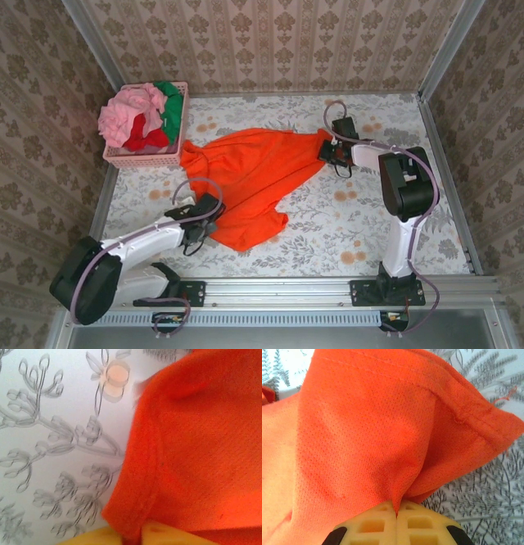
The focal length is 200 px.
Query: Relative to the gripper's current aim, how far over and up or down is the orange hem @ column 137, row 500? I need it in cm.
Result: Right 0.2 centimeters, up 1.9 centimeters
